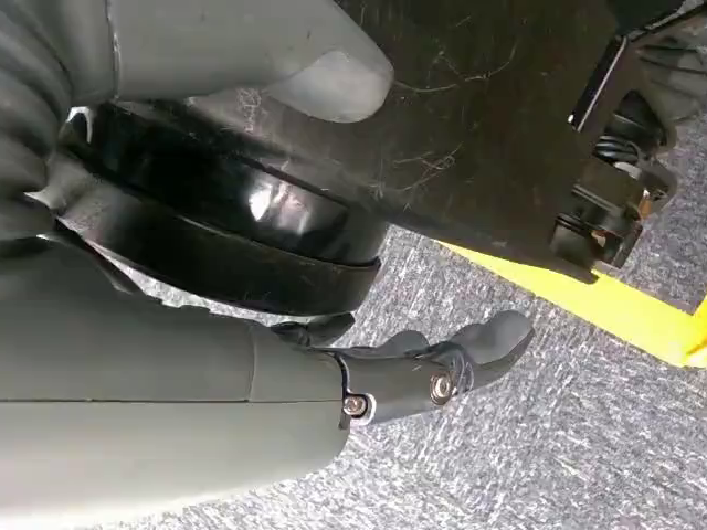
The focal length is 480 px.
What distance is there between point (479, 289) and point (445, 195) in millimetres? 335 mm
how far away is point (441, 166) from point (449, 55)
(in millimetres) I get 28 mm.
How far away from the viewer does point (449, 55) sit in millimetres? About 118 mm.
depth from camera for point (477, 84)
(in millimetres) Close to 126 mm.
Determine whether point (479, 289) is located at a distance greater than 340 mm from the camera. Yes or no? Yes
Given point (278, 156) and point (445, 195), return the one closer to the camera. Point (278, 156), it seems.
More than 300 mm between the camera and point (441, 166)? Yes or no? No
